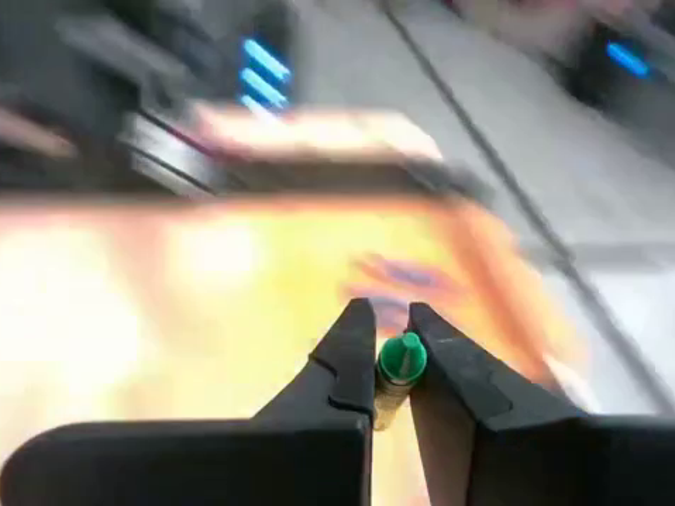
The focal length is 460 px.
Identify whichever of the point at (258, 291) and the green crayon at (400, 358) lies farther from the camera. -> point at (258, 291)
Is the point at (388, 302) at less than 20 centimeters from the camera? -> No.
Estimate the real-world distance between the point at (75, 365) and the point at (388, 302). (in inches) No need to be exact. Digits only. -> 11
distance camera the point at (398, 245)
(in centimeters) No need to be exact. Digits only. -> 51
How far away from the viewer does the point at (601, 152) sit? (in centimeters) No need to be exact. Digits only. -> 265
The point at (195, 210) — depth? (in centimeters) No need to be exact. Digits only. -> 51
